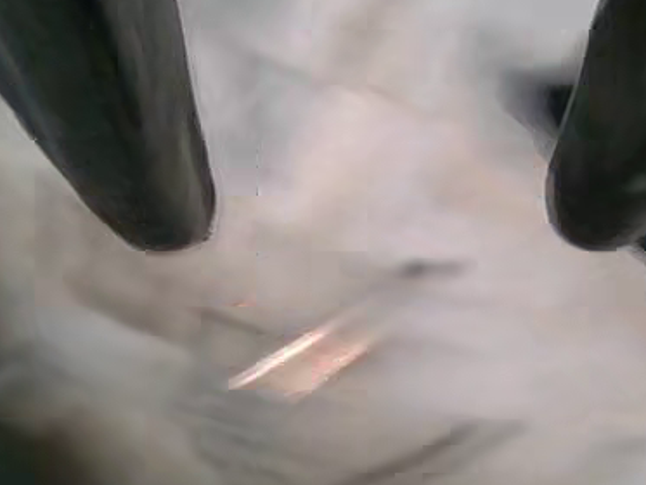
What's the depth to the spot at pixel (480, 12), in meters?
0.886
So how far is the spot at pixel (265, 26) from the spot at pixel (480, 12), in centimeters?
29.4
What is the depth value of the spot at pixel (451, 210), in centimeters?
95.4
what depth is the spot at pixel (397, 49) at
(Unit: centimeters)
92.6
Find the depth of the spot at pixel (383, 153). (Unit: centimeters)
97.0
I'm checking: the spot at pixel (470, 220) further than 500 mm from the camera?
yes
